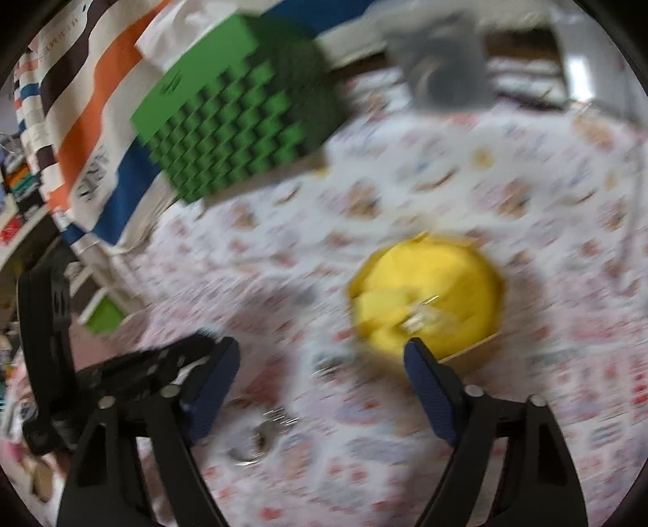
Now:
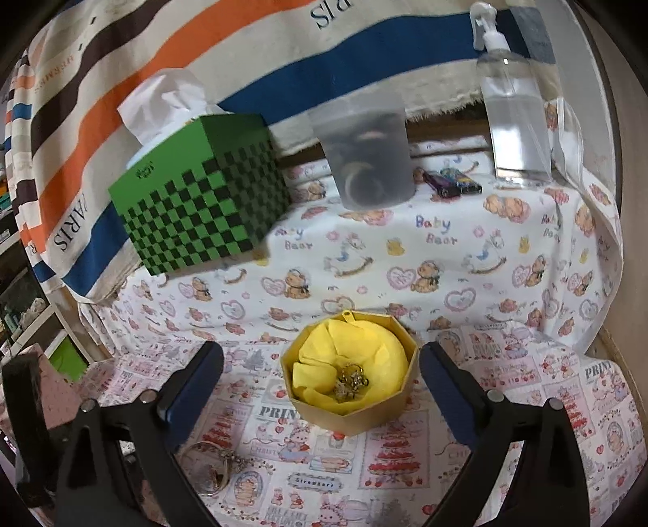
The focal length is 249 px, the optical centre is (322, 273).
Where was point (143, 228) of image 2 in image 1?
[172, 151]
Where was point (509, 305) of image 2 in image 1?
[592, 248]
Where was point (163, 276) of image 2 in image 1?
[200, 204]
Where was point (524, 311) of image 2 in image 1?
[602, 258]
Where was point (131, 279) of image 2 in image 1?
[164, 217]
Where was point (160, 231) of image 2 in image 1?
[193, 150]
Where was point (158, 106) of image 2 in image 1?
[182, 29]
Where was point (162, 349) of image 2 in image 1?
[201, 291]
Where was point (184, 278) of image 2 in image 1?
[225, 204]
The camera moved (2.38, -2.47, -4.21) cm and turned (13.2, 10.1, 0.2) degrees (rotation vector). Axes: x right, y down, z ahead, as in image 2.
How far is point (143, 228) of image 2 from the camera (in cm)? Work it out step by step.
Same point in image 1: (172, 151)
Lens distortion: too large to triangulate
Estimated depth ≈ 22.6 cm
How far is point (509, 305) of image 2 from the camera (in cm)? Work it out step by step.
Same point in image 1: (592, 248)
Lens distortion: too large to triangulate
Estimated depth ≈ 21.3 cm
